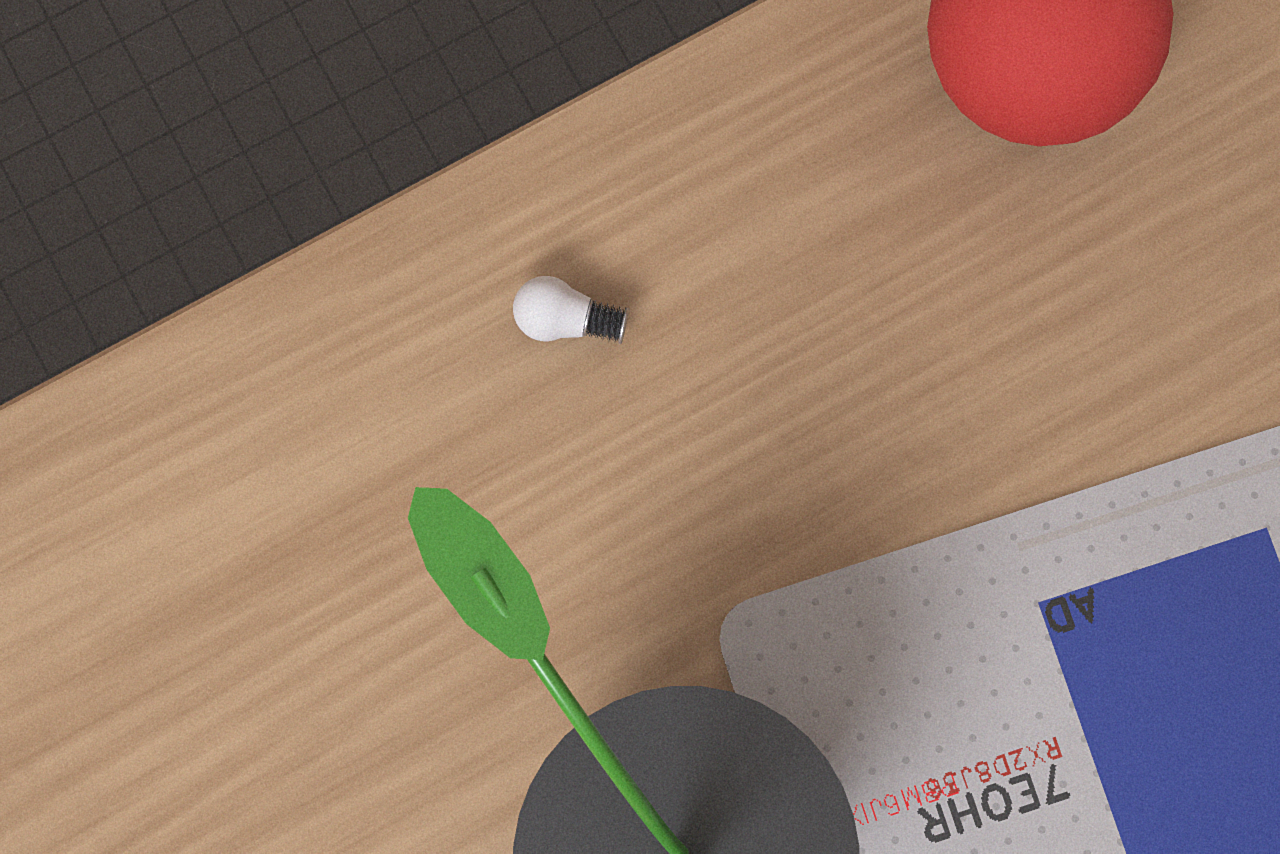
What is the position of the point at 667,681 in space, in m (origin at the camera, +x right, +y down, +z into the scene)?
(0.008, 0.076, 0.561)

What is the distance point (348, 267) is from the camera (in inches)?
22.74

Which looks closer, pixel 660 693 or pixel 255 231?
pixel 660 693

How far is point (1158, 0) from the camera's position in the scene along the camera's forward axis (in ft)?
1.744

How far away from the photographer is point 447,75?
1424mm

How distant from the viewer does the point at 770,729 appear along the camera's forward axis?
0.479 metres

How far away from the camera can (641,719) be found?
1.571ft

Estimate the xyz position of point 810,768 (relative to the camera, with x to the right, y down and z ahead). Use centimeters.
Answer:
(4.4, 8.7, 47.7)

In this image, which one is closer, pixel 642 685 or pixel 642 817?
pixel 642 817

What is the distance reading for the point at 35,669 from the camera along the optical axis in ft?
1.839

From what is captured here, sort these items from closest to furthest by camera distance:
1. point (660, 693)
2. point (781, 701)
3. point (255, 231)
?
point (660, 693) → point (781, 701) → point (255, 231)

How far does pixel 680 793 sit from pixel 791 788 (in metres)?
0.028

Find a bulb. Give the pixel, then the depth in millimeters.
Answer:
[564, 312], 558 millimeters

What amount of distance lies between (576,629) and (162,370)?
15.0cm

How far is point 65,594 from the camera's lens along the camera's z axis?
563 millimetres

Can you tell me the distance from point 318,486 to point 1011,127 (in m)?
0.233

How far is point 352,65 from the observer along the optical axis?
4.674 ft

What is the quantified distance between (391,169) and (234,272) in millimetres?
141
